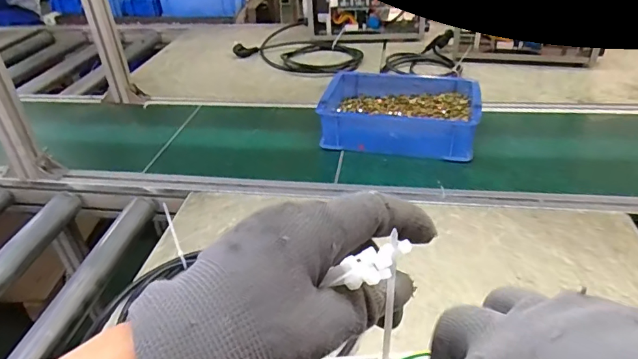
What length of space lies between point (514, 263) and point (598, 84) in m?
0.672

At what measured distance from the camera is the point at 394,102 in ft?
3.118

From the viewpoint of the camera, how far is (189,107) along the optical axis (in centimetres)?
111.8

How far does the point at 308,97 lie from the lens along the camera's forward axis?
1.119m

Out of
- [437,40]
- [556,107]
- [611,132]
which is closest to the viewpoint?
[611,132]

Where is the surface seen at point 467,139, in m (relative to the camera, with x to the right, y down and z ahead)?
(0.263, -0.071, 0.812)

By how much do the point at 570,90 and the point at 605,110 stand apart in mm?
125

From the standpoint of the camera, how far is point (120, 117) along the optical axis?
3.725 feet

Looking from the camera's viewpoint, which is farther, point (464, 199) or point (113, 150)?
point (113, 150)

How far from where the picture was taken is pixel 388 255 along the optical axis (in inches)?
8.03

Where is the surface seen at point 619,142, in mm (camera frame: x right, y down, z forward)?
(551, -67, 843)

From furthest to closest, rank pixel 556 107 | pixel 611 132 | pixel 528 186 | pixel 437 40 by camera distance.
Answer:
pixel 437 40 → pixel 556 107 → pixel 611 132 → pixel 528 186

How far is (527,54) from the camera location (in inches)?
48.53

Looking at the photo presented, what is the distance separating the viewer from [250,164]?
34.78 inches

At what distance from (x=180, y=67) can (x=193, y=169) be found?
1.783 ft

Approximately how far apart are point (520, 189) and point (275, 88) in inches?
25.30

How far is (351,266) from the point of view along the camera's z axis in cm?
20.1

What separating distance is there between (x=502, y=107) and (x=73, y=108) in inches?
39.31

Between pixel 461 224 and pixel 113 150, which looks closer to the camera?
pixel 461 224

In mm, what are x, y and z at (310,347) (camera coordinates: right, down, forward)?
(-3, 69, 188)

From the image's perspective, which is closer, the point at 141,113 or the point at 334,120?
the point at 334,120

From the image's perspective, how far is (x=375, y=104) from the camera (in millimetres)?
943

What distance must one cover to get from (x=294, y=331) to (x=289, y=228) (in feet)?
0.136
